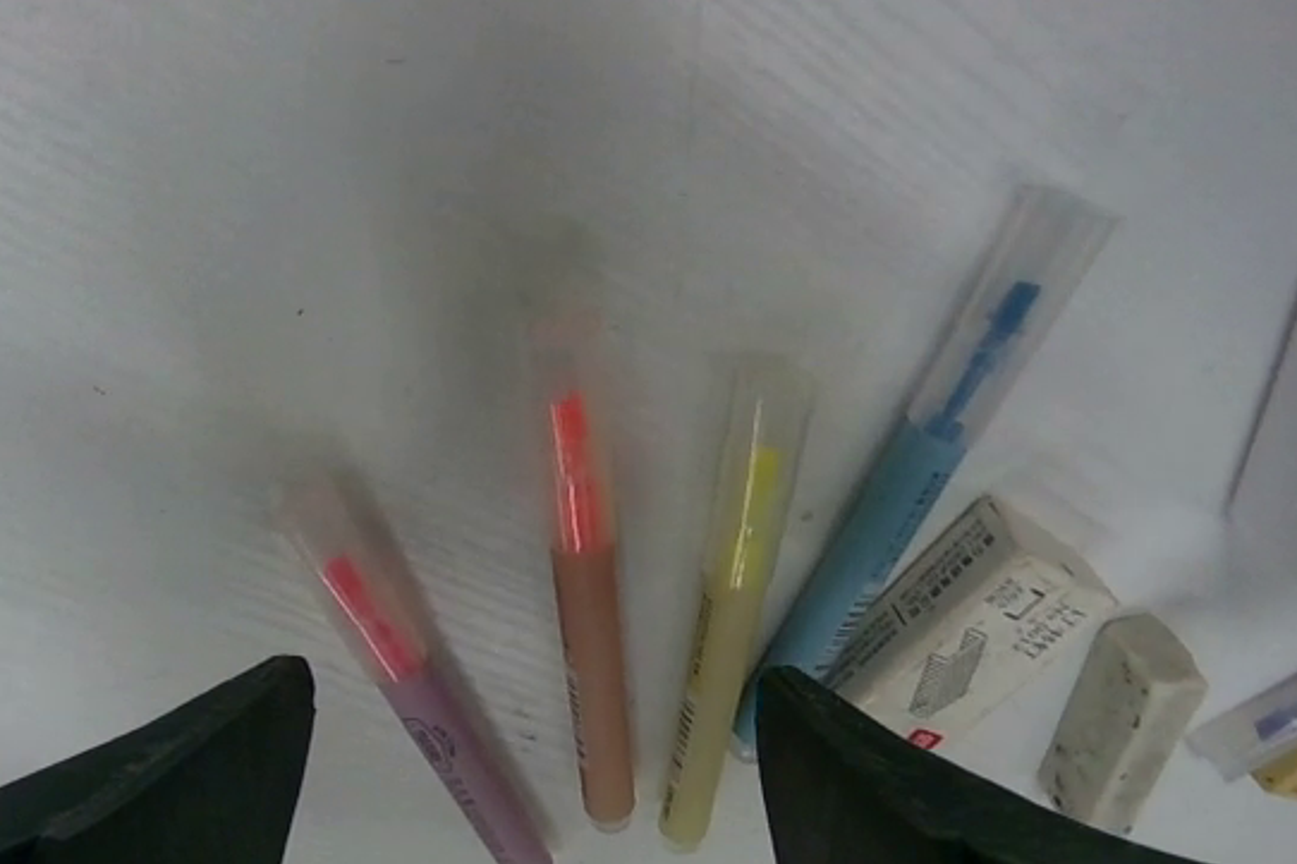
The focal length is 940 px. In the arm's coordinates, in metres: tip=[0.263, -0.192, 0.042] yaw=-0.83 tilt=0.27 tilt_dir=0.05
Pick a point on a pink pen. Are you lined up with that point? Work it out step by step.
Pink pen: at (372, 616)
Spot straight below the gripper: (510, 589)
Error right in the image ≈ -0.024 m
Error up in the image ≈ -0.001 m
Image right, in the arm's axes = (cos(yaw), sin(yaw)) = (cos(-0.83), sin(-0.83)) = (0.675, -0.738)
Image up, in the arm's axes = (-sin(yaw), cos(yaw)) = (0.738, 0.675)
Move = error right × image right + error up × image up = -0.024 × (0.675, -0.738) + (-0.001) × (0.738, 0.675) = (-0.017, 0.017) m
New position = tip + move = (0.263, -0.192) + (-0.017, 0.017) = (0.246, -0.175) m
Length of the move = √((-0.017)² + 0.017²) = 0.024 m
Lined up (within 0.02 m)? 0.024 ≥ 0.02, so no
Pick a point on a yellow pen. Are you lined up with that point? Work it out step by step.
Yellow pen: at (771, 391)
Spot straight below the gripper: (510, 589)
Error right in the image ≈ 0.043 m
Error up in the image ≈ 0.037 m
Image right, in the arm's axes = (cos(yaw), sin(yaw)) = (cos(-0.83), sin(-0.83)) = (0.675, -0.738)
Image up, in the arm's axes = (-sin(yaw), cos(yaw)) = (0.738, 0.675)
Move = error right × image right + error up × image up = 0.043 × (0.675, -0.738) + 0.037 × (0.738, 0.675) = (0.056, -0.007) m
New position = tip + move = (0.263, -0.192) + (0.056, -0.007) = (0.319, -0.199) m
Length of the move = √(0.056² + (-0.007)²) = 0.056 m
Lined up (within 0.02 m)? 0.056 ≥ 0.02, so no
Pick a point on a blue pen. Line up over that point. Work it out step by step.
Blue pen: at (1054, 233)
Spot straight below the gripper: (510, 589)
Error right in the image ≈ 0.083 m
Error up in the image ≈ 0.060 m
Image right, in the arm's axes = (cos(yaw), sin(yaw)) = (cos(-0.83), sin(-0.83)) = (0.675, -0.738)
Image up, in the arm's axes = (-sin(yaw), cos(yaw)) = (0.738, 0.675)
Move = error right × image right + error up × image up = 0.083 × (0.675, -0.738) + 0.060 × (0.738, 0.675) = (0.100, -0.021) m
New position = tip + move = (0.263, -0.192) + (0.100, -0.021) = (0.363, -0.213) m
Length of the move = √(0.100² + (-0.021)²) = 0.102 m
Lined up before moving (within 0.02 m)? 0.102 ≥ 0.02, so no
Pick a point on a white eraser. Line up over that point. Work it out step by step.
White eraser: at (1137, 690)
Spot straight below the gripper: (510, 589)
Error right in the image ≈ 0.124 m
Error up in the image ≈ -0.030 m
Image right, in the arm's axes = (cos(yaw), sin(yaw)) = (cos(-0.83), sin(-0.83)) = (0.675, -0.738)
Image up, in the arm's axes = (-sin(yaw), cos(yaw)) = (0.738, 0.675)
Move = error right × image right + error up × image up = 0.124 × (0.675, -0.738) + (-0.030) × (0.738, 0.675) = (0.062, -0.112) m
New position = tip + move = (0.263, -0.192) + (0.062, -0.112) = (0.325, -0.304) m
Length of the move = √(0.062² + (-0.112)²) = 0.128 m
Lined up before moving (within 0.02 m)? 0.128 ≥ 0.02, so no
